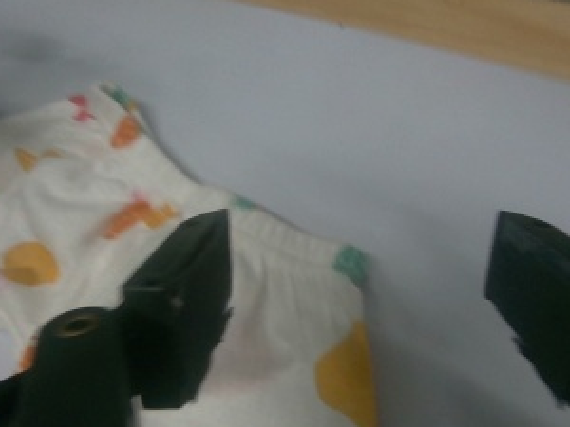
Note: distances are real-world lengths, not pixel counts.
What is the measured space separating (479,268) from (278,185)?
9.2 cm

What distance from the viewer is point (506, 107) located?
188 millimetres

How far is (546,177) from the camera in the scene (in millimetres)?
164

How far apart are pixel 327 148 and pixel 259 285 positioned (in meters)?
0.08

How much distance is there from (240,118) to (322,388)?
0.464 ft

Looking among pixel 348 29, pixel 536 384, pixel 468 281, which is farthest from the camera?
pixel 348 29

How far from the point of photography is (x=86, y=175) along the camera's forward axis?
0.684 feet

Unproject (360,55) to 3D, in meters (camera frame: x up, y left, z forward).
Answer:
(0.088, -0.042, 0.227)

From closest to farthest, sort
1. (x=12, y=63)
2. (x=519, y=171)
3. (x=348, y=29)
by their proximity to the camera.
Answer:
(x=519, y=171) → (x=348, y=29) → (x=12, y=63)

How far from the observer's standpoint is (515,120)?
18.3cm

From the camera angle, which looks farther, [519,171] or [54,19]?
[54,19]

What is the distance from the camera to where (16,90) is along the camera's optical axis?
10.66 inches

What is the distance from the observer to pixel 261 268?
153 millimetres

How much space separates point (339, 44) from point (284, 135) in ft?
0.24

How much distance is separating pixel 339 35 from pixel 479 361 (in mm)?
191

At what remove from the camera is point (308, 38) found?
0.24m

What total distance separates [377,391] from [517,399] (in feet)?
0.14

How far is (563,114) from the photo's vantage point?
0.18 m

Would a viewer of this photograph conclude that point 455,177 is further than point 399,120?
No

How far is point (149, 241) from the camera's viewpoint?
0.547 ft

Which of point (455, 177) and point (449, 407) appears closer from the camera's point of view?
point (449, 407)

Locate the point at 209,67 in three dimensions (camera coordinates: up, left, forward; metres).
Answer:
(0.086, 0.043, 0.246)

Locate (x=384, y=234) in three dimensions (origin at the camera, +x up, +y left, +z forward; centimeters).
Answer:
(-0.8, -4.1, 16.5)
